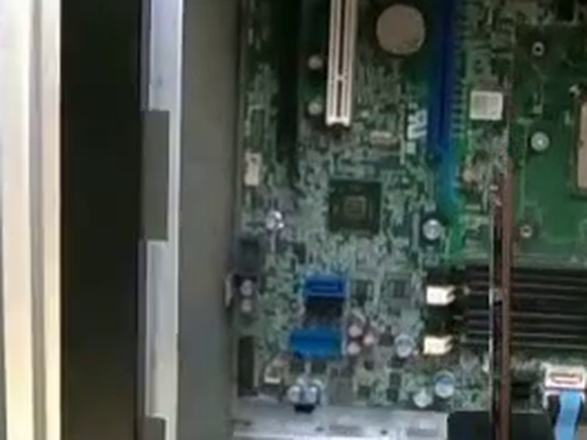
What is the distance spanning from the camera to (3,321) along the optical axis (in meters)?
0.418

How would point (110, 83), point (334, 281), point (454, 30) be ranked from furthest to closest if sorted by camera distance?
point (334, 281) → point (454, 30) → point (110, 83)

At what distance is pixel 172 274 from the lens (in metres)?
0.224

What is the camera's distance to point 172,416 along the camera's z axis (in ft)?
0.757

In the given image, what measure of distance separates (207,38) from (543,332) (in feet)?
0.581

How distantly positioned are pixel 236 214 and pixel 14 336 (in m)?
0.123

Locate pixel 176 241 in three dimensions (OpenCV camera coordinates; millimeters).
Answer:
(-28, 5, 223)

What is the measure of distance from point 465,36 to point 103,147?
0.597ft

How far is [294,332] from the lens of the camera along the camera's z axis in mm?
373

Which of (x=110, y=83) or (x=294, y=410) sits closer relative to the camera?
(x=110, y=83)

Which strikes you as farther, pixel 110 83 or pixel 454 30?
pixel 454 30

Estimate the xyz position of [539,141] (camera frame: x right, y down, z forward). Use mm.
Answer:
(99, -32, 344)

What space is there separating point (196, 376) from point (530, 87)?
172 millimetres

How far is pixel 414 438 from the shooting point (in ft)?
1.269

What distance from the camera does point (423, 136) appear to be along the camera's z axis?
35.7cm

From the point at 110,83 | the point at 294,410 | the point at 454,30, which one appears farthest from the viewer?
the point at 294,410

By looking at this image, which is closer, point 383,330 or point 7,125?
point 383,330

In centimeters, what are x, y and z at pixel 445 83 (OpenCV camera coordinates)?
(6.0, -5.4, 34.4)

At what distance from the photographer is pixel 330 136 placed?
36.4cm

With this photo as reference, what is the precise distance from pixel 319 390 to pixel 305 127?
111 mm

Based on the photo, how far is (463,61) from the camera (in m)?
0.350

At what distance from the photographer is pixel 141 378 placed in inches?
8.92

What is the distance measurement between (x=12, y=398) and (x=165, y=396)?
0.217 meters
